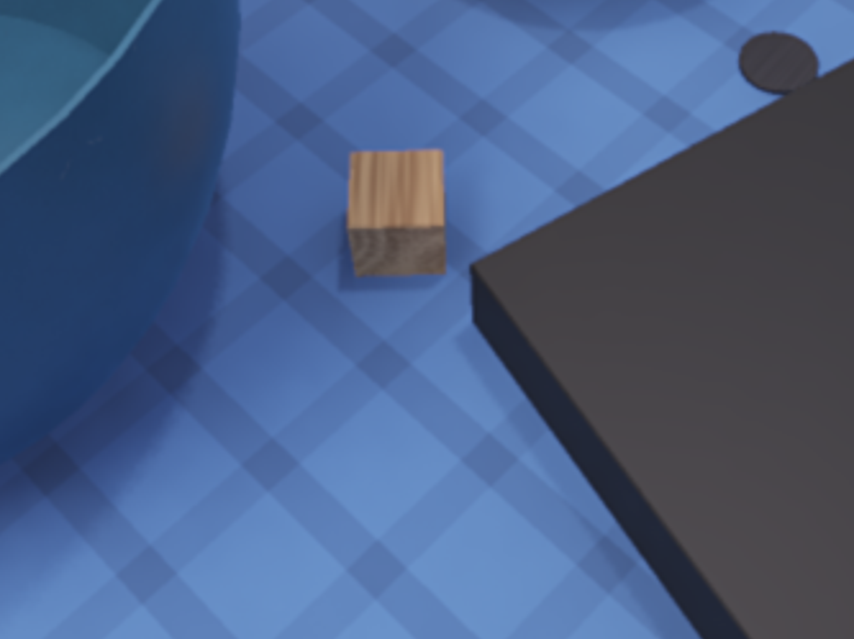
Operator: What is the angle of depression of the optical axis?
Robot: 60°.
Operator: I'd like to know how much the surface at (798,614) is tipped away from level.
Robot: 0°.
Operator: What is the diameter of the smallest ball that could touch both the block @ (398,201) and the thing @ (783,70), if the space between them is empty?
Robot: 8.9 cm.
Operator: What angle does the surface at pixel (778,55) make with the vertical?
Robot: 90°.
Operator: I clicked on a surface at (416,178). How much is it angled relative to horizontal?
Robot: 0°.
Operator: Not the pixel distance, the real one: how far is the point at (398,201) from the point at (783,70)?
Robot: 11.7 cm.
